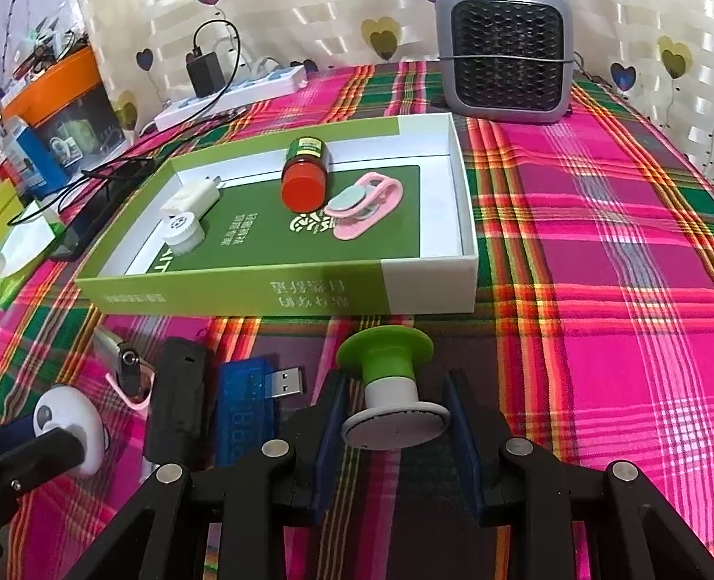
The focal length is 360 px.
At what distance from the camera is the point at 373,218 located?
0.203 metres

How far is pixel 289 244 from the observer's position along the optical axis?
8.19 inches

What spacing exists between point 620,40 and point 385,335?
0.555m

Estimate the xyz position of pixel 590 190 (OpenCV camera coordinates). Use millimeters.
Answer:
(155, -68, 196)

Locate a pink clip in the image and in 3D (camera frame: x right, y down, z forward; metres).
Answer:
(363, 205), at (0.003, -0.046, 0.190)

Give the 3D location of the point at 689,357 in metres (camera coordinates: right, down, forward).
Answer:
(0.152, 0.032, 0.110)

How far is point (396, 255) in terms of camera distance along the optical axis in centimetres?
18.5

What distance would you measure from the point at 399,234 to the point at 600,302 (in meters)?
0.112

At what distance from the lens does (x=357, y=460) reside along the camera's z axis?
12.2cm

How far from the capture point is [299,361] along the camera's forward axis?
15.6 centimetres

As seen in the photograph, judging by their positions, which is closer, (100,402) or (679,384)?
(679,384)

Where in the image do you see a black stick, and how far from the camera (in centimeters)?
(177, 400), 12.6 centimeters

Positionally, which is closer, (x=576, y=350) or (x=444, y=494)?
(x=444, y=494)

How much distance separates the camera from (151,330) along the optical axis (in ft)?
0.614

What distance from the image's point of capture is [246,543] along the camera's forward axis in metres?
0.051

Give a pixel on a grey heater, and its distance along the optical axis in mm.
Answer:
(506, 56), 225 mm

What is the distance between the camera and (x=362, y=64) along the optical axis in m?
0.485

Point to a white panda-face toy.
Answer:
(69, 429)

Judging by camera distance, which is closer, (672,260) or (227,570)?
(227,570)

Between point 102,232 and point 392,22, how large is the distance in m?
0.471

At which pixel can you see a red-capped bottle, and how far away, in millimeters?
(305,173), 206 millimeters

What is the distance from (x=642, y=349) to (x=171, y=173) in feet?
1.161
